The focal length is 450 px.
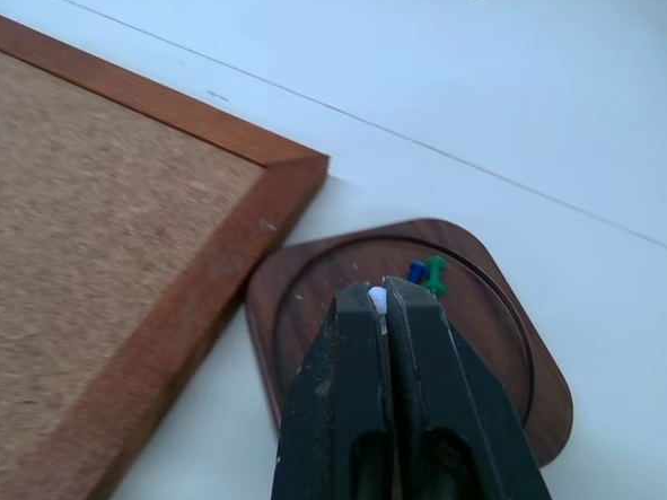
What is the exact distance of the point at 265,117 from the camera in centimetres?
20.0

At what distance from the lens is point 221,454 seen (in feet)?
0.39

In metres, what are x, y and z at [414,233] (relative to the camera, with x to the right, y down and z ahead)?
(0.030, -0.006, 0.161)

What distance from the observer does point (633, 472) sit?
0.426 ft

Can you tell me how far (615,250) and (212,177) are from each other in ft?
0.55

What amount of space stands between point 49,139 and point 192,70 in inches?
3.00

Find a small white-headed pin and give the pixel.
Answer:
(377, 300)

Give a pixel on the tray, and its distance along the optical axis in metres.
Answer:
(493, 316), 0.145 metres

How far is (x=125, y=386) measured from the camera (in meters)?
0.12

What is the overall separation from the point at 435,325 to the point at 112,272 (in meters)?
0.11

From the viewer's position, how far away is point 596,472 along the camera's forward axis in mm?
129

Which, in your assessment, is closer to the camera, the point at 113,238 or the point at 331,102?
the point at 113,238

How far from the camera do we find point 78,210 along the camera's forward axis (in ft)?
0.49

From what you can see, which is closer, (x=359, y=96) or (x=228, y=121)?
(x=228, y=121)

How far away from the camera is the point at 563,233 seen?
0.19 m

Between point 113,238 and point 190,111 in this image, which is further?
point 190,111

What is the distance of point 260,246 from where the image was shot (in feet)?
0.48

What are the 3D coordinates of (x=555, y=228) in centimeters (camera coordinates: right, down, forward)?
(9.5, -0.9, 18.7)

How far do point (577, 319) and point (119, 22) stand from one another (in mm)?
256
